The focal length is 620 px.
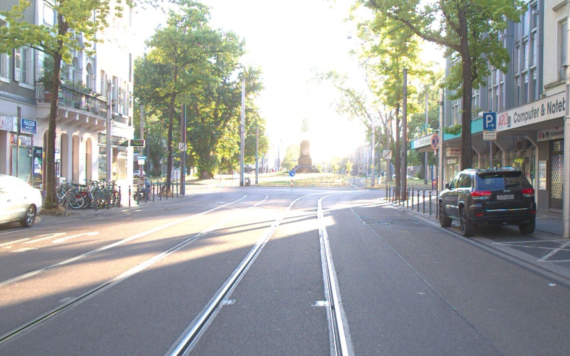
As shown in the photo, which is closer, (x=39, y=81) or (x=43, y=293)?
(x=43, y=293)

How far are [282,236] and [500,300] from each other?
26.8 ft

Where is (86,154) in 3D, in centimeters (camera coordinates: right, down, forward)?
(-1164, -132, 3712)

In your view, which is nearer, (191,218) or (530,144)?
(191,218)

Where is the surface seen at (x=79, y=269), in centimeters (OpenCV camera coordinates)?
(-331, 141, 1020)

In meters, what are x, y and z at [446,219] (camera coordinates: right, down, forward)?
(5.18, 1.26, 19.49)

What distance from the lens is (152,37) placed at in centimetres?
4180

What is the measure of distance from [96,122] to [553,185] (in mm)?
24840

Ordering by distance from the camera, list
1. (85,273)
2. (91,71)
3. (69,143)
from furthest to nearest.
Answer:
(91,71)
(69,143)
(85,273)

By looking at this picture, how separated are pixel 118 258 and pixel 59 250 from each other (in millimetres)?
1674

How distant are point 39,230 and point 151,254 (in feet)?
22.2

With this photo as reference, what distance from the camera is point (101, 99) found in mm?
35935

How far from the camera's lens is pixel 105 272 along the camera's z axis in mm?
9758

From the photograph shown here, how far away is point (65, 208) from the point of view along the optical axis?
23355mm

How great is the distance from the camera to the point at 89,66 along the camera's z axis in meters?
37.9

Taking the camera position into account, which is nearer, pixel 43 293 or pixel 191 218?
pixel 43 293

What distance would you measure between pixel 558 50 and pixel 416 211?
8.70m

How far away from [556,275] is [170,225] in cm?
1147

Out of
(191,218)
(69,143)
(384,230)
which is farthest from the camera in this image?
(69,143)

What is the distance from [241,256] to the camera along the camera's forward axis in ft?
38.5

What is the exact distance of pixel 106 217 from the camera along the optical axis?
912 inches

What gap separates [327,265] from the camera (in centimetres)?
1071

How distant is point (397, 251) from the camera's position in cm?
1260
